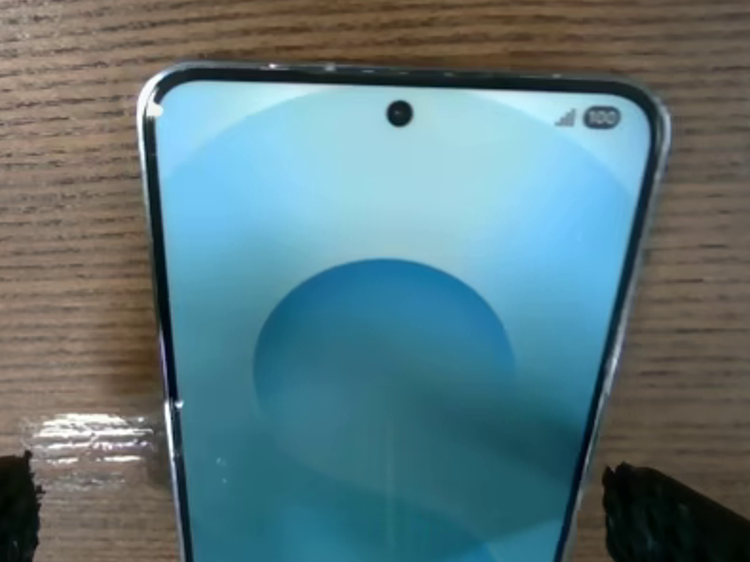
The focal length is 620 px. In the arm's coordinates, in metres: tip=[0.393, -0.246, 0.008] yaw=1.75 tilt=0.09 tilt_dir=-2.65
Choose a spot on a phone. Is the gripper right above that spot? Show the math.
Phone: at (403, 314)
Going straight down, the gripper lands at: (331, 446)
Gap right in the picture ≈ 0.012 m
Gap up in the picture ≈ 0.026 m
Picture right, in the arm's axes = (cos(yaw), sin(yaw)) = (cos(1.75), sin(1.75)) = (-0.178, 0.984)
Picture up, in the arm's axes = (-sin(yaw), cos(yaw)) = (-0.984, -0.178)
Move = gap right * picture right + gap up * picture up = 0.012 * (-0.178, 0.984) + 0.026 * (-0.984, -0.178) = (-0.028, 0.007) m
New position = tip + move = (0.393, -0.246) + (-0.028, 0.007) = (0.365, -0.239) m
Length of the move = sqrt((-0.028)^2 + 0.007^2) = 0.029 m
Lined up (within 0.02 m)? 0.029 >= 0.02, so no
